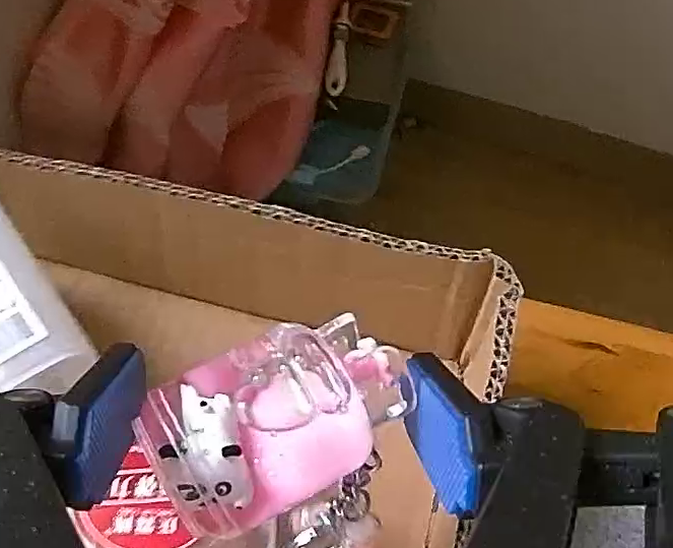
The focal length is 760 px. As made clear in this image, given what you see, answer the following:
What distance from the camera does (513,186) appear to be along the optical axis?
45.31 inches

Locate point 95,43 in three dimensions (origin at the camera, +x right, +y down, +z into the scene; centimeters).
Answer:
(-24.2, -23.0, 71.0)

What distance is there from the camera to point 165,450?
0.128 metres

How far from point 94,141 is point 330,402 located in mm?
673

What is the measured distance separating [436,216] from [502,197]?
11.6cm

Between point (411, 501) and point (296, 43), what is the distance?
0.668 meters

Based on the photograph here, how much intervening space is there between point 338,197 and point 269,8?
0.268 metres

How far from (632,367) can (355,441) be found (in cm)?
22.5

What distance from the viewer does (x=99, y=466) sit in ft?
0.338

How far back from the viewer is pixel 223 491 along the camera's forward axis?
0.127 m

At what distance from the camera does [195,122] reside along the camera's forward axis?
0.769m

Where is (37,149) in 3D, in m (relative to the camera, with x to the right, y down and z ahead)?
(-0.325, -0.131, 0.768)

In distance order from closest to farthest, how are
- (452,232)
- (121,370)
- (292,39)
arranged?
(121,370)
(292,39)
(452,232)

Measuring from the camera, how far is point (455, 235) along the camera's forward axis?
109.4cm

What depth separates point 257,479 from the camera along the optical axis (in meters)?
0.127

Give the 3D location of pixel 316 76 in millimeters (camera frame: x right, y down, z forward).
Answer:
(-22, -226, 848)

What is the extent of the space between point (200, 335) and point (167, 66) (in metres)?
0.492

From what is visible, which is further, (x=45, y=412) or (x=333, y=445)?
(x=333, y=445)

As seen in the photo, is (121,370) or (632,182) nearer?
(121,370)

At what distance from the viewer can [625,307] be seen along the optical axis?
1038mm

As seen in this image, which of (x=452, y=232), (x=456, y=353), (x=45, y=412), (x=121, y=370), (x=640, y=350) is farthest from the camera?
(x=452, y=232)

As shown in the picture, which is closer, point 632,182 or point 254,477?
point 254,477

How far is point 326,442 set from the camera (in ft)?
0.418
